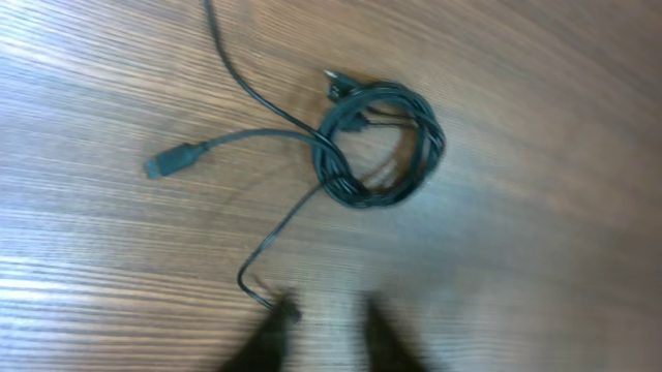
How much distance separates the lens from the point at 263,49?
0.742 feet

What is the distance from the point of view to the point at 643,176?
0.407 metres

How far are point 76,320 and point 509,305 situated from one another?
420mm

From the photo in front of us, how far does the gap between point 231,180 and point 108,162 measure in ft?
0.254

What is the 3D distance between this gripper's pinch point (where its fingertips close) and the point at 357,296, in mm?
227

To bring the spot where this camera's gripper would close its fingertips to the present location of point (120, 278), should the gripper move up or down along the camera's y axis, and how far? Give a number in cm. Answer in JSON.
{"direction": "down", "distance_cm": 3.1}

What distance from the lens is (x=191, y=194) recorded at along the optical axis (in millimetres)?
237

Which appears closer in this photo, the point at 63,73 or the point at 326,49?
the point at 63,73

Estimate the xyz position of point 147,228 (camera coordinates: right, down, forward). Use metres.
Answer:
(-0.129, 0.029, 0.233)

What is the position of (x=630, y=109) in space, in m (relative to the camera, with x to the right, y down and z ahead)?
(0.329, -0.086, 0.366)

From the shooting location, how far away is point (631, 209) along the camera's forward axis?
16.44 inches

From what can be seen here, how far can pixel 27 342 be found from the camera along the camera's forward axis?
227 millimetres

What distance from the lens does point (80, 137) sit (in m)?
0.205

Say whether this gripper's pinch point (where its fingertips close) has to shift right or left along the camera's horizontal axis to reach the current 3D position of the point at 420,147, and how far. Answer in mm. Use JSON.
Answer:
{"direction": "right", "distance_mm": 74}

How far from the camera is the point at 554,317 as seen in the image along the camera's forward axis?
0.427 metres

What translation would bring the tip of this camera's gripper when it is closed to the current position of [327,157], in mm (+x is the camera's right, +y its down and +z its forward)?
(-2, -55, 151)

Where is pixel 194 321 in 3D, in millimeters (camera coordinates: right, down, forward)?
(-108, 107, 264)

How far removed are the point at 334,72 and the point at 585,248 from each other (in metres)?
0.385

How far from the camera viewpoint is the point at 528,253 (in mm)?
375

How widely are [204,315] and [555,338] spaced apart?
1.466 ft

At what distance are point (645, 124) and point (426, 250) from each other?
1.007ft

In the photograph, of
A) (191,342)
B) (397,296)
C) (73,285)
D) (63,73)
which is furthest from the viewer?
(397,296)

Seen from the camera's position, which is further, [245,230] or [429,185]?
[429,185]

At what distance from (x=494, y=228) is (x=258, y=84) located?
0.895 ft

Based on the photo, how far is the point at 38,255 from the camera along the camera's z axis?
0.215 meters

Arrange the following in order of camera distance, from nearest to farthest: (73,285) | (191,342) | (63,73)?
(63,73) < (73,285) < (191,342)

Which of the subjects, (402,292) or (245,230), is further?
(402,292)
